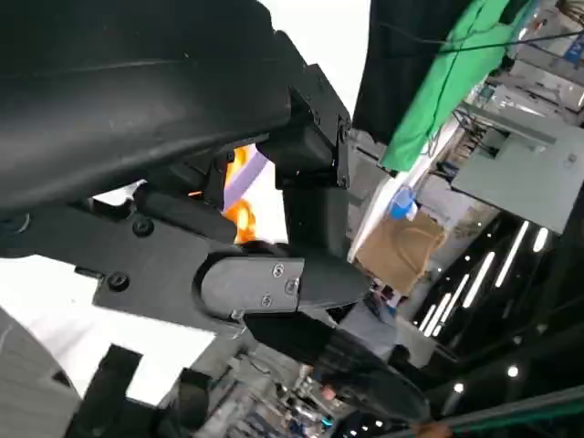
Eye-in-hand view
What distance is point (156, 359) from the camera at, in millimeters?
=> Around 510 millimeters.
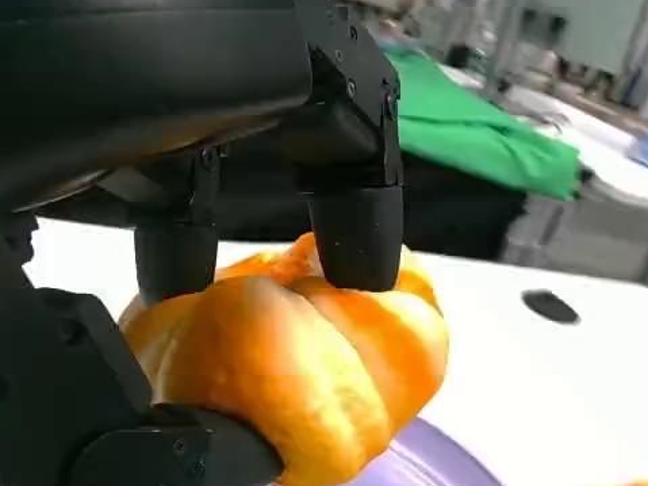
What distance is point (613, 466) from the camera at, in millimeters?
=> Around 338 millimeters.
